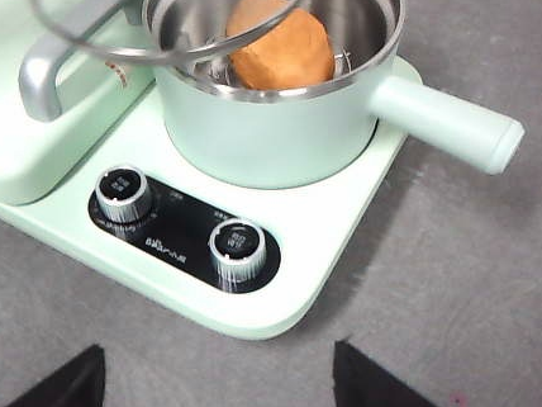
tell me up or down in the wrist image to point at the orange-brown potato at pixel [280, 41]
Answer: Up.
Distance the end effector must still advance to come level with the orange-brown potato at pixel [280, 41]?
Answer: 0.247 meters.
left/right distance from the fingertips to the orange-brown potato at pixel [280, 41]
Answer: 0.037 meters right.
